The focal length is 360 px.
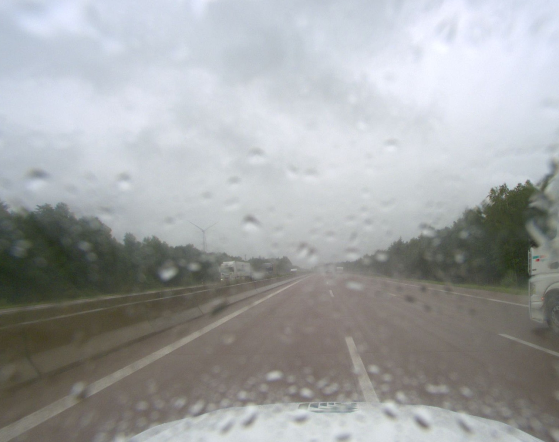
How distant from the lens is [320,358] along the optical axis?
575 cm

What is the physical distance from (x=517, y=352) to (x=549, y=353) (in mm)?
508

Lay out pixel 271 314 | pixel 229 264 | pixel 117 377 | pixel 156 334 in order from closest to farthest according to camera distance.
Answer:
pixel 117 377
pixel 156 334
pixel 271 314
pixel 229 264

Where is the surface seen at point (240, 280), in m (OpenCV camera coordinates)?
(-2.30, 3.60, 21.90)

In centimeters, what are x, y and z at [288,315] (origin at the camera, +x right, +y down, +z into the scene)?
(31, 310, 1170)

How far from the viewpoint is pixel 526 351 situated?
18.7 ft

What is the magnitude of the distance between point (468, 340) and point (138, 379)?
240 inches

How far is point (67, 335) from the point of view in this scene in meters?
6.32

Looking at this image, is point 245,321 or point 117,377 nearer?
point 117,377

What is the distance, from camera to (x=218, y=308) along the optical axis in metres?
13.8

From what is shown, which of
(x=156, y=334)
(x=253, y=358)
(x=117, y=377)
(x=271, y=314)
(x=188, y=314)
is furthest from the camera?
(x=271, y=314)

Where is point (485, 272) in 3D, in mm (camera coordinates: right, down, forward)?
(32473, 7896, 52551)

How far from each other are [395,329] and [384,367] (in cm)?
359

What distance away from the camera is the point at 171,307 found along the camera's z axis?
1039 cm

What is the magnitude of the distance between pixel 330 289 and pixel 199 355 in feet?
63.4

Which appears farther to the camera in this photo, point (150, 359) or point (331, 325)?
point (331, 325)

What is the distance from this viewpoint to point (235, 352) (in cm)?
647

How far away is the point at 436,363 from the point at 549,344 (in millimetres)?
2765

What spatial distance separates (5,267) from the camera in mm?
60943

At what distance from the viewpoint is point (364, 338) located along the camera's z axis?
7237 mm

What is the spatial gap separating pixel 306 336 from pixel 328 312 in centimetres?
431

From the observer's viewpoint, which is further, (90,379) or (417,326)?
(417,326)

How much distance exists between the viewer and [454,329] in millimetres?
8030
